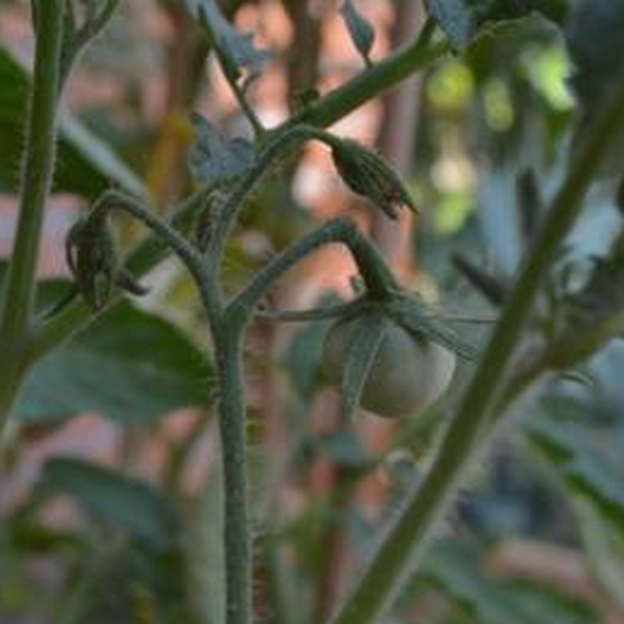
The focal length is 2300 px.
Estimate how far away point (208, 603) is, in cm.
53.8
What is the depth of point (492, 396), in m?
0.284
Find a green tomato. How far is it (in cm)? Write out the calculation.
Position in the image: (393, 369)
Opposite edges: (324, 350), (446, 386)
Span in the image = sqrt((446 - 324)^2 + (386 - 350)^2) = 127 px
Real span: about 1.9 cm
Depth = focal length * real span / span in the image = 2300 * 1.9 / 127 = 34.4 cm
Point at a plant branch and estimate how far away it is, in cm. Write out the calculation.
Position in the image: (304, 249)
Opposite edges: (230, 302), (377, 249)
Span in the image = sqrt((377 - 230)^2 + (302 - 249)^2) = 156 px
Real span: about 2.2 cm
Depth = focal length * real span / span in the image = 2300 * 2.2 / 156 = 32.4 cm
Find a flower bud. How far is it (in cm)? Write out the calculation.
Position in the image: (369, 177)
Opposite edges: (333, 143), (413, 208)
Span in the image = sqrt((413 - 333)^2 + (208 - 143)^2) = 103 px
Real span: about 1.5 cm
Depth = focal length * real span / span in the image = 2300 * 1.5 / 103 = 33.5 cm
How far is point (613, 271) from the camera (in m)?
0.278
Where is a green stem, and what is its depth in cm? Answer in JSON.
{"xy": [232, 511], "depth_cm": 31.8}
